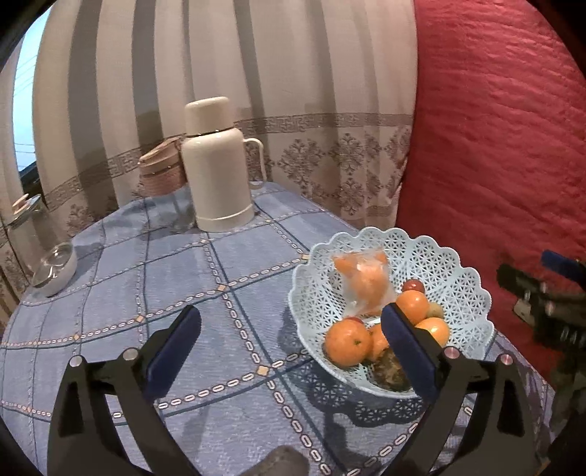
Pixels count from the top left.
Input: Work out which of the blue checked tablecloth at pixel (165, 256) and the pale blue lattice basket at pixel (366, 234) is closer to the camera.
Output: the pale blue lattice basket
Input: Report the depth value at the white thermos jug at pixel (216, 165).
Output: 35.4 cm
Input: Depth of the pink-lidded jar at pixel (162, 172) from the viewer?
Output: 34.0 cm
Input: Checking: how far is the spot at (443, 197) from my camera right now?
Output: 81.4 cm
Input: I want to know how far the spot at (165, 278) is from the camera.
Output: 30.1 cm
